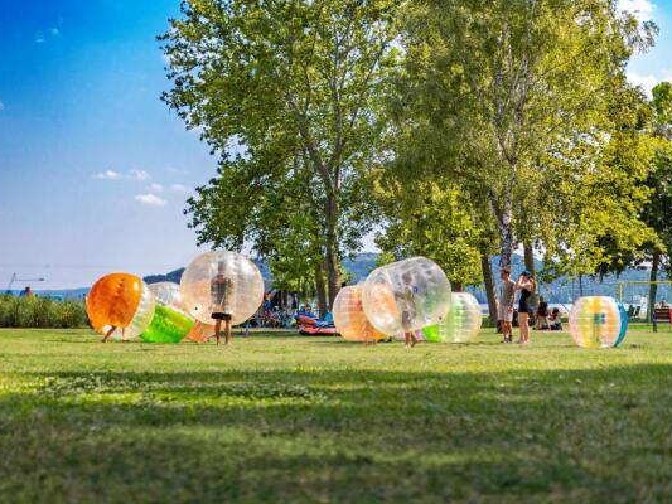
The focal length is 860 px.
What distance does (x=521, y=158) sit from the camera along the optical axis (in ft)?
114

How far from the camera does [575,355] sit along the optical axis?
49.6ft

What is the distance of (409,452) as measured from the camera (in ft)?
17.5

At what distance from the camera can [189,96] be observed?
4051 centimetres

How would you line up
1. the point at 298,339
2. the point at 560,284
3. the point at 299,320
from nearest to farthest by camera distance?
the point at 298,339, the point at 299,320, the point at 560,284

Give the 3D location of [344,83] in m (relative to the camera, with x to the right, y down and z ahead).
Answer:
(0.44, -8.42, 43.29)

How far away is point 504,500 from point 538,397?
4.15m

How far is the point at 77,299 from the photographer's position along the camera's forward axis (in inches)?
1584

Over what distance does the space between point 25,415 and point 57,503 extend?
9.88ft

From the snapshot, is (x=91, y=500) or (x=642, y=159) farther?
(x=642, y=159)

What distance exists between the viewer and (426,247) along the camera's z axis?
49913 mm

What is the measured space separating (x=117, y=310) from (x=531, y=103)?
20.5m

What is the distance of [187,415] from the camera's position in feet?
22.7

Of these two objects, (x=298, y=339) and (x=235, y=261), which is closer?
(x=235, y=261)

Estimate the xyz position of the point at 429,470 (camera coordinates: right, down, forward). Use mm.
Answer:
(520, 1220, 4831)

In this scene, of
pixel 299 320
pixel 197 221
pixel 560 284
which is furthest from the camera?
pixel 560 284

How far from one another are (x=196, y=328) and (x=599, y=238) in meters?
31.9

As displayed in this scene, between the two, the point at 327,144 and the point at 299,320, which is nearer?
the point at 299,320

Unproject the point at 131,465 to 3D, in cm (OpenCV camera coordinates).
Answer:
(-119, 125, 502)

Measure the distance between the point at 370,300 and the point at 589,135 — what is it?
24201mm

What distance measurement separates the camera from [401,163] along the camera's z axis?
115 feet

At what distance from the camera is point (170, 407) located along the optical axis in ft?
24.2

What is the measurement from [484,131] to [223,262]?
624 inches
